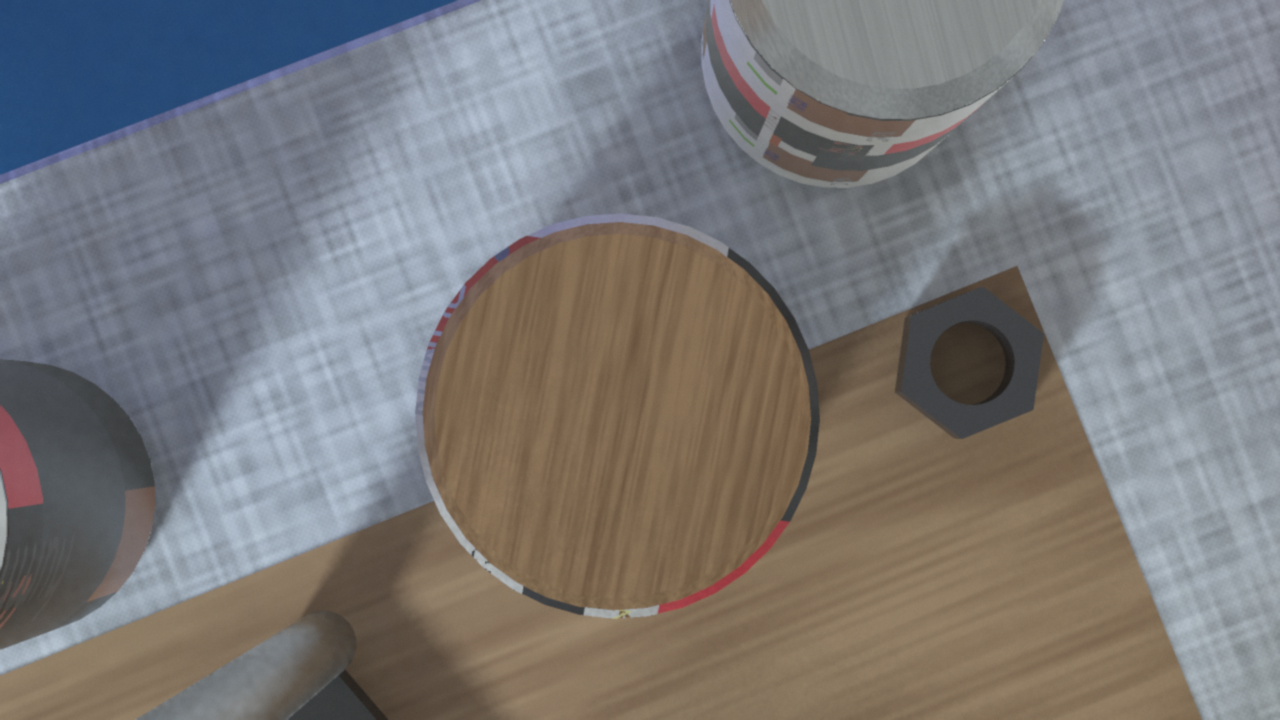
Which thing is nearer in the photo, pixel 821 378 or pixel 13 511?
pixel 13 511

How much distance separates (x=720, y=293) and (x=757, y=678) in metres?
0.138

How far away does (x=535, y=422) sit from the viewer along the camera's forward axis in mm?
421

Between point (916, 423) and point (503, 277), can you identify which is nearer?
point (503, 277)

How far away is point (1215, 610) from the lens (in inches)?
21.20

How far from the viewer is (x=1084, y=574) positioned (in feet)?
1.766

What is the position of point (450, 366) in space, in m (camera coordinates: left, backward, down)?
(0.029, -0.421, 0.001)

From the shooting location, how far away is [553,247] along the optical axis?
1.383ft

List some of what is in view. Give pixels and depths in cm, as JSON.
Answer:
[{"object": "jar", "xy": [617, 416], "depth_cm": 42.1}]

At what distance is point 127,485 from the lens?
19.91 inches

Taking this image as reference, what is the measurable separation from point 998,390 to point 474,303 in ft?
0.488

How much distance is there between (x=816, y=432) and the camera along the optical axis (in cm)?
44.1

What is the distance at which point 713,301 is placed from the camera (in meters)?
0.422

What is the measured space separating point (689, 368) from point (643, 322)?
0.010 metres

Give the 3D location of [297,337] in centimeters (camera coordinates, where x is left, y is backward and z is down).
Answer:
(6.7, -54.0, -0.4)

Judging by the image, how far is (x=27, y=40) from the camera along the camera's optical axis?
129.1 cm

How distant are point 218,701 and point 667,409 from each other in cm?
8.5
